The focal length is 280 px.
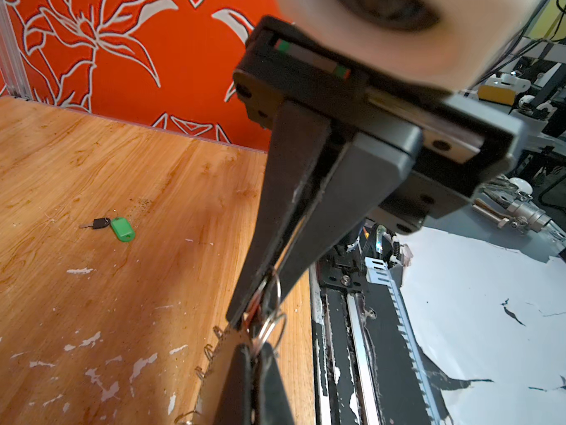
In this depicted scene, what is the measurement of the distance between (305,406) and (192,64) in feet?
2.15

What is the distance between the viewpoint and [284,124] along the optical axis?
0.320 ft

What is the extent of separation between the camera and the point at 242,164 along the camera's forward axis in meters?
0.59

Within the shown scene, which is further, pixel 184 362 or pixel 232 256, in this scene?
pixel 232 256

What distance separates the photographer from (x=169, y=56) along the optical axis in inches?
24.24

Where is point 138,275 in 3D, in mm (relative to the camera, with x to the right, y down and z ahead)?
(-186, 75, 340)

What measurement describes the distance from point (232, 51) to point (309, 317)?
554 mm

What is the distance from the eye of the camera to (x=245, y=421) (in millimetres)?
66

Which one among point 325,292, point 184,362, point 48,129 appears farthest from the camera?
point 48,129

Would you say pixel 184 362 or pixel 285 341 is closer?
pixel 184 362

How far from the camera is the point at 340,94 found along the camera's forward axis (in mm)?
97

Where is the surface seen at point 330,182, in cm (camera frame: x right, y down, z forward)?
(1.5, -1.0, 9.4)

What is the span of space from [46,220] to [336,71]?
44.9cm

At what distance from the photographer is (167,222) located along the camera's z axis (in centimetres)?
41.8

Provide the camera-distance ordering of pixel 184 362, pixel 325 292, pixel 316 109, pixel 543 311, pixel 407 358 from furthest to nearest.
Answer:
pixel 543 311 > pixel 325 292 > pixel 407 358 > pixel 184 362 > pixel 316 109

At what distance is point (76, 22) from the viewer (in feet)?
1.86

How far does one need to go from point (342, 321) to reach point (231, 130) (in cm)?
52.6

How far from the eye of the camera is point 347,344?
0.36 m

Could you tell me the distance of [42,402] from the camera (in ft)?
0.75

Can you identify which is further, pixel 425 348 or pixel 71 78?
pixel 71 78

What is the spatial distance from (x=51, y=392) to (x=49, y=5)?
0.73 m

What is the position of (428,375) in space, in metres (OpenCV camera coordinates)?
(0.165, 0.175, 0.352)

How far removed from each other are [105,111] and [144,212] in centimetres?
44.5
